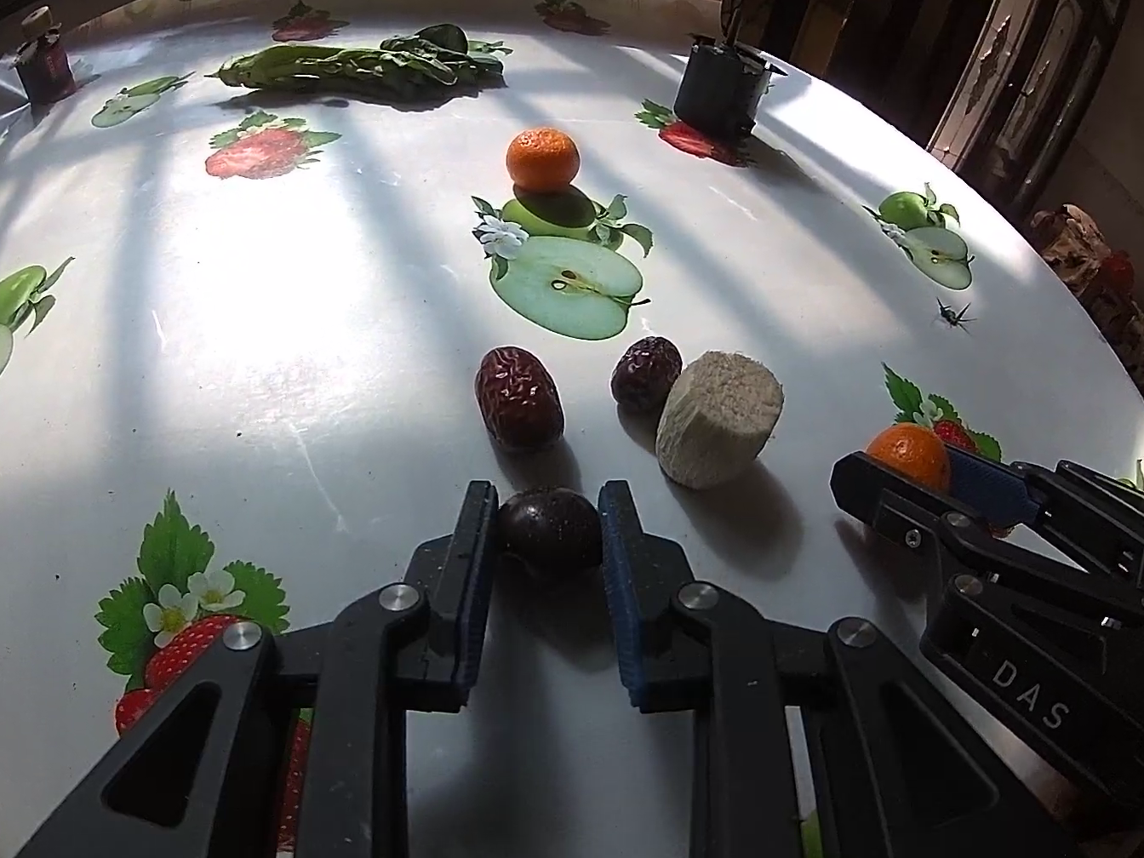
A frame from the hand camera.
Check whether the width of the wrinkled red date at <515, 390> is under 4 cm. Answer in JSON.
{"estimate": true}

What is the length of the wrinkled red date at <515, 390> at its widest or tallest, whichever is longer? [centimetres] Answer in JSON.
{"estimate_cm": 2.9}

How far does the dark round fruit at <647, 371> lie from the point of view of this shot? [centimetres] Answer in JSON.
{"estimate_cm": 15.0}

